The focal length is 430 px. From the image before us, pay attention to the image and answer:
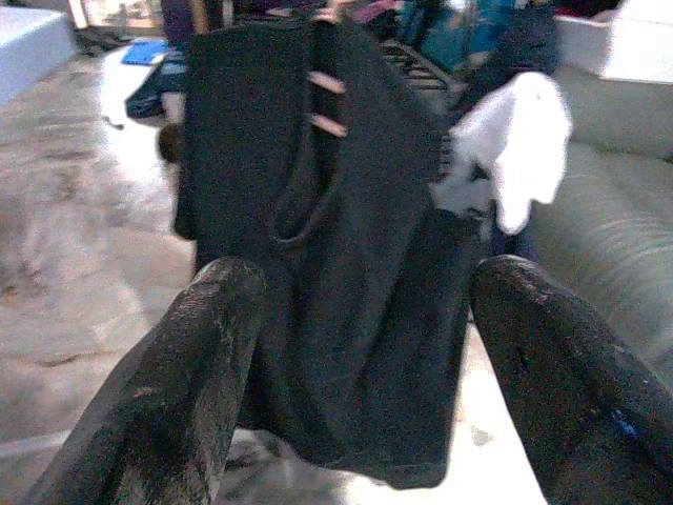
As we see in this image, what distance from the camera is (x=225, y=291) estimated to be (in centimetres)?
7.8

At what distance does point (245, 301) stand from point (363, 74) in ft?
1.11

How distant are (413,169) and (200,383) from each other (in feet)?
1.19

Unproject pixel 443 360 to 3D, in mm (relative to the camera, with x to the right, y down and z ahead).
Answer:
(116, 122, 493)

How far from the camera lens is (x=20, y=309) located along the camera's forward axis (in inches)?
40.78

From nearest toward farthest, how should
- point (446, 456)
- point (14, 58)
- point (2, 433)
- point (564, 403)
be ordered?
point (564, 403) < point (14, 58) < point (446, 456) < point (2, 433)

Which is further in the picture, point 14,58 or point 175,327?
point 14,58

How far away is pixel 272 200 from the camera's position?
48.6 cm

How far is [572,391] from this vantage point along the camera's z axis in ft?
0.21

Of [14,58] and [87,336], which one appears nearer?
[14,58]

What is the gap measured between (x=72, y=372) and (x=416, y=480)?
75.0 centimetres

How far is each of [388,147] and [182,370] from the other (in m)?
0.36

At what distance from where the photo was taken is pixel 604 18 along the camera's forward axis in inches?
40.47

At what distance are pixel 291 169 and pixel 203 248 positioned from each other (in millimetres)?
226

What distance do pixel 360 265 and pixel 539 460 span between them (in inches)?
15.25

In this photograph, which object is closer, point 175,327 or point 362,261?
point 175,327

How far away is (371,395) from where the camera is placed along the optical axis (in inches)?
21.85

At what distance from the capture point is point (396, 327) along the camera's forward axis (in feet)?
1.62

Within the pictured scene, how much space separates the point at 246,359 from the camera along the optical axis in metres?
0.09

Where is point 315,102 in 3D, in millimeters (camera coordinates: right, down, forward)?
(-25, -149, 422)

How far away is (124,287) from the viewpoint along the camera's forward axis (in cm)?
111.8

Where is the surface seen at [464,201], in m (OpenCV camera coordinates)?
(0.115, -0.049, 0.402)

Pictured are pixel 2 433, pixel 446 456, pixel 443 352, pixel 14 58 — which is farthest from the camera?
pixel 2 433
